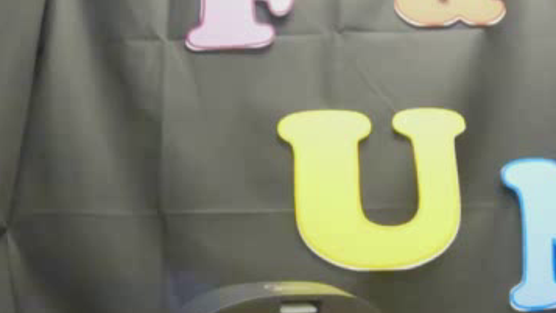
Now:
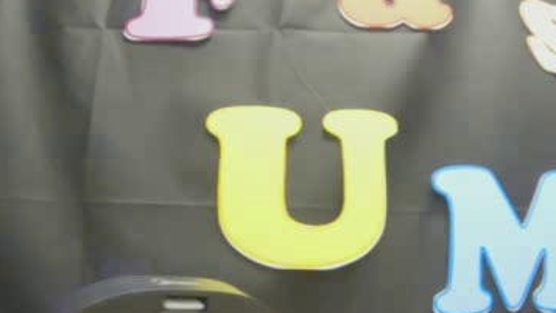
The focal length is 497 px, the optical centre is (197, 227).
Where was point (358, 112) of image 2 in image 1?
[425, 111]
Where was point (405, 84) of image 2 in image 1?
[468, 81]
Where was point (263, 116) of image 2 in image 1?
[333, 119]
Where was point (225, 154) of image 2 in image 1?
[298, 160]
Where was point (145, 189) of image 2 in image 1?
[221, 198]
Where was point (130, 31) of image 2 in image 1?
[191, 41]
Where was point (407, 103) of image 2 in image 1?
[471, 99]
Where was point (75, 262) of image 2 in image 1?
[155, 274]
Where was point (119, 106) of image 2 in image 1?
[188, 117]
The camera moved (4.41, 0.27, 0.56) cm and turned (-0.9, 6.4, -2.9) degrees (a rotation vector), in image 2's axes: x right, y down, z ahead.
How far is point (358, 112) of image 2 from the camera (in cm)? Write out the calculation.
Same point in image 1: (425, 111)
Lens distortion: too large to triangulate
Depth ≈ 87.8 cm
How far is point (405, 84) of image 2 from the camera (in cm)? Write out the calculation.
Same point in image 1: (468, 81)
Lens distortion: too large to triangulate
Depth ≈ 89.7 cm
